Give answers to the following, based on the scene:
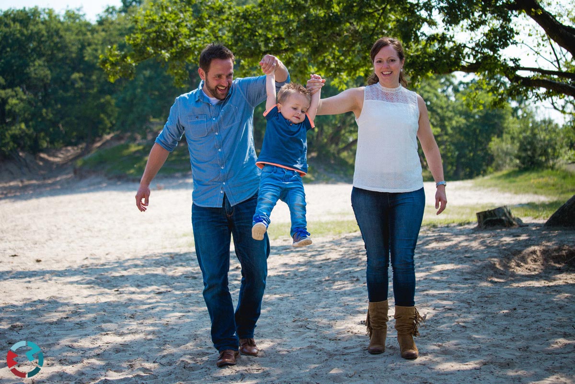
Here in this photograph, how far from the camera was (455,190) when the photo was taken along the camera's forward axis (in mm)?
19953

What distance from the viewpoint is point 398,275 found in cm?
377

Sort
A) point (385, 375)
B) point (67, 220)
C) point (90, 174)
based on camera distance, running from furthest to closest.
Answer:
point (90, 174)
point (67, 220)
point (385, 375)

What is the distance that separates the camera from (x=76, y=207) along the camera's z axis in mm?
18250

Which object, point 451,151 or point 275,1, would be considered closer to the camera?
point 275,1

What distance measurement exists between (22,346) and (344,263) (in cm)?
492

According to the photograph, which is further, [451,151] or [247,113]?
[451,151]

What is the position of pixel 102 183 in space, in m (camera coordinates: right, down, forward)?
(-9.98, -0.48, 28.41)

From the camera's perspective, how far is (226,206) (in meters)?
3.77

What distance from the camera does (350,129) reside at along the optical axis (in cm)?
3706

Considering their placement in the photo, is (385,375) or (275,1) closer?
(385,375)

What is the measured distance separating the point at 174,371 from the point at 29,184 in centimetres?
3008

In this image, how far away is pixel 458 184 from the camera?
862 inches

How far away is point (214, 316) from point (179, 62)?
8.93 metres

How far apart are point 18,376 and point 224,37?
888 cm

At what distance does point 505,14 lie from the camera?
29.5 feet

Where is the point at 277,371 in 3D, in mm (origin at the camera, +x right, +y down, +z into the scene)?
(-73, 1280, 3752)

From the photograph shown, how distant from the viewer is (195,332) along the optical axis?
495 cm

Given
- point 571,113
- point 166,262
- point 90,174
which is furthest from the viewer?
point 90,174

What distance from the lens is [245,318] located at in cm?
406

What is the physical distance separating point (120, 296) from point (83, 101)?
31862mm

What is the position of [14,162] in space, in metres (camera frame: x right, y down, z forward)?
(-17.02, -1.86, 32.75)

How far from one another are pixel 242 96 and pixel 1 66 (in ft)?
116
